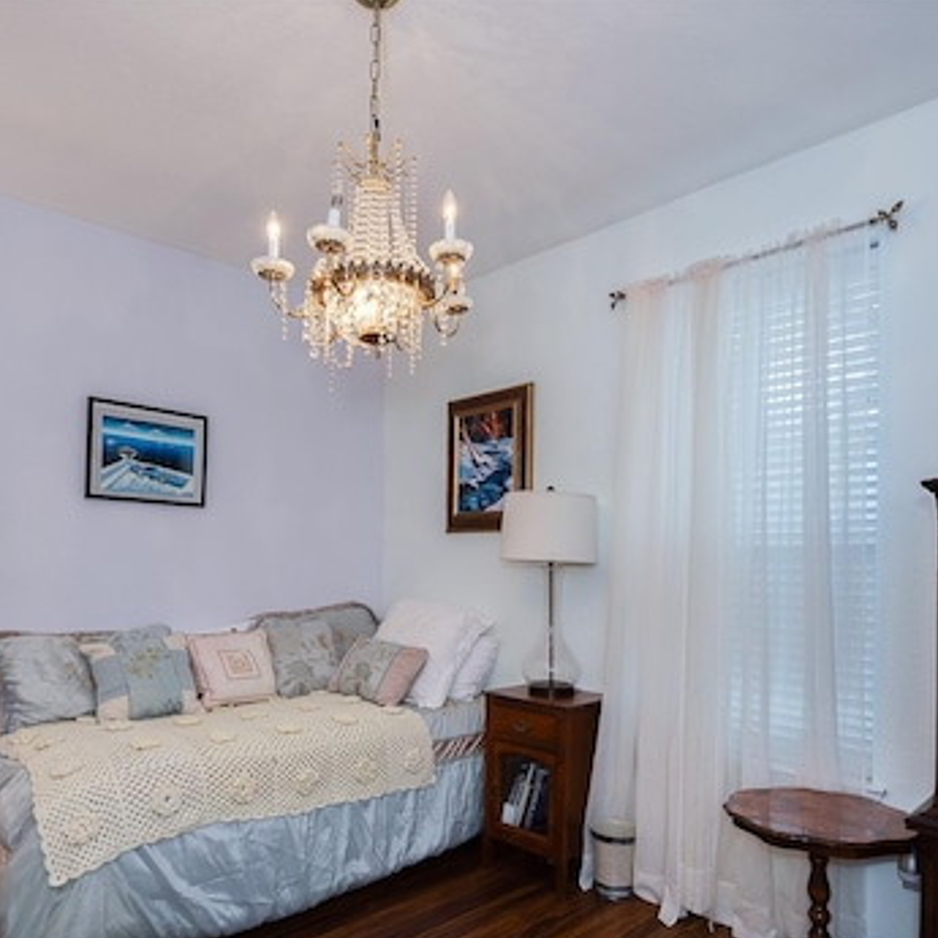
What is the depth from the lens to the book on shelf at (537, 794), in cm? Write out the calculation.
Edge pixels: (545, 769), (532, 831)
True span across the view ≈ 27.2 cm
Apparent span = √((545 − 532)² + (831 − 769)²) = 63 px
Focal length ≈ 720 px
Depth = focal length × true span / apparent span = 720 × 27.2 / 63 = 310.9 cm
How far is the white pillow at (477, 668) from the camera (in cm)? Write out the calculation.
Edge pixels: (494, 625), (455, 702)
True span across the view ≈ 42.1 cm
Apparent span = √((494 − 455)² + (702 − 625)²) = 86 px
Depth = focal length × true span / apparent span = 720 × 42.1 / 86 = 352.5 cm
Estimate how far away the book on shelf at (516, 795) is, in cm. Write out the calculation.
Edge pixels: (524, 761), (516, 827)
True span across the view ≈ 29.6 cm
Apparent span = √((524 − 516)² + (827 − 761)²) = 66 px
Depth = focal length × true span / apparent span = 720 × 29.6 / 66 = 322.9 cm
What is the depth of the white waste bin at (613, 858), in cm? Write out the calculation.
Edge pixels: (613, 818), (613, 899)
True span across the view ≈ 32.7 cm
Apparent span = 899 − 818 = 81 px
Depth = focal length × true span / apparent span = 720 × 32.7 / 81 = 290.7 cm
